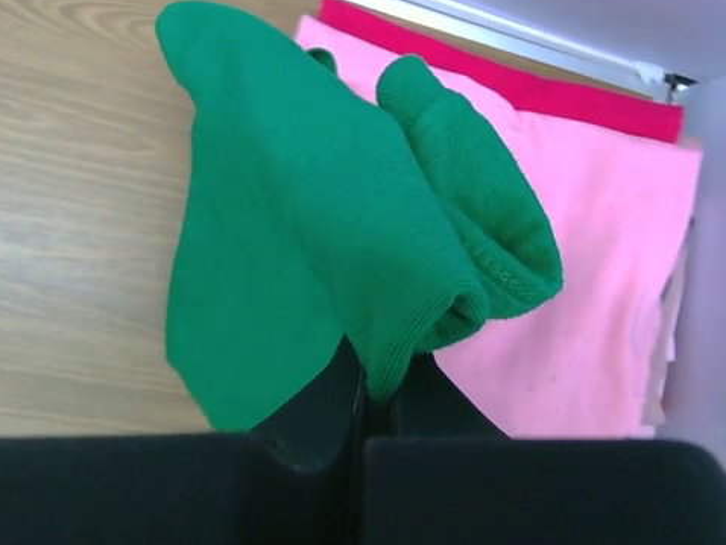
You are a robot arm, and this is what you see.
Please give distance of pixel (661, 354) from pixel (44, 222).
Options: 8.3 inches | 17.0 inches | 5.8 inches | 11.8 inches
17.0 inches
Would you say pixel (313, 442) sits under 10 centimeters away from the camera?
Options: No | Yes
Yes
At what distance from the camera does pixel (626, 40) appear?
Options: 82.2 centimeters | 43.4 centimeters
43.4 centimeters
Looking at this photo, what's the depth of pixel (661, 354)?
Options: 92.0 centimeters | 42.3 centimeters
42.3 centimeters
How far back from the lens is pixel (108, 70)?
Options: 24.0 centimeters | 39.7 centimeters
39.7 centimeters
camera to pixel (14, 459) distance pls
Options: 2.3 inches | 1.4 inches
1.4 inches
